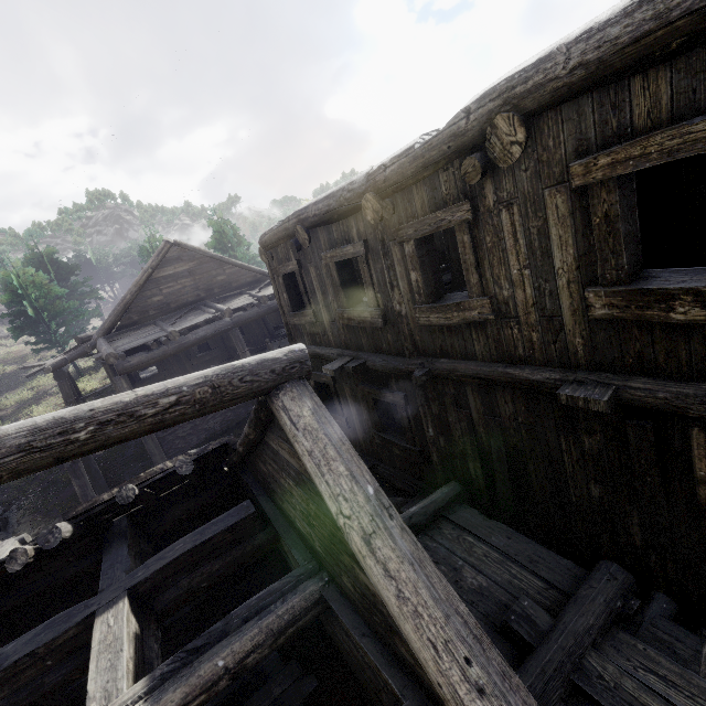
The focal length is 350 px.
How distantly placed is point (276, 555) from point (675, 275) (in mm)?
9803

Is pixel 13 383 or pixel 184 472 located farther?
pixel 13 383

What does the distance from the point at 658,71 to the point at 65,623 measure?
8.53 m

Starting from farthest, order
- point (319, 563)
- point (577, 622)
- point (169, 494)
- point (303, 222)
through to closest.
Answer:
1. point (169, 494)
2. point (303, 222)
3. point (319, 563)
4. point (577, 622)

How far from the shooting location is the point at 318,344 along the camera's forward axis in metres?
8.35

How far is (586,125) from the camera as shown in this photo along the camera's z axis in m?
2.89

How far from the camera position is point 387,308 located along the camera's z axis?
5.86 metres

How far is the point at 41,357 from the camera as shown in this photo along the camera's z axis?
3969 cm

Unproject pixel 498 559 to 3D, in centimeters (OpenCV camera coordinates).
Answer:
(181, 259, 441)

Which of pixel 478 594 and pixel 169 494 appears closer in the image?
pixel 478 594

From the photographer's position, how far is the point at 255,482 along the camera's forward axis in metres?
6.65

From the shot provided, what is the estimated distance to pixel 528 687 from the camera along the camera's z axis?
9.50ft

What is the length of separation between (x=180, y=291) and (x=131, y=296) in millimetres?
1942

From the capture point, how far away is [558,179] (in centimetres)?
319

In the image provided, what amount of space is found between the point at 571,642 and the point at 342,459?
2.65 m

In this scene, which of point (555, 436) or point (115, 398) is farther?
point (555, 436)

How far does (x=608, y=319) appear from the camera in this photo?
10.9 feet

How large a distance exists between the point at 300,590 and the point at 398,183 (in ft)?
17.2

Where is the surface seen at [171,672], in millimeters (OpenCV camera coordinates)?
(-1945, 3423, 3783)

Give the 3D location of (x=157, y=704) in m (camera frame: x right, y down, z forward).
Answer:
(-1.94, 3.48, 3.50)

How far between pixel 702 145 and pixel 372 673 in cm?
533

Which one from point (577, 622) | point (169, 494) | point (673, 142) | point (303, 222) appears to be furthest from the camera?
point (169, 494)

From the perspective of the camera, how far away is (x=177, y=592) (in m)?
5.38
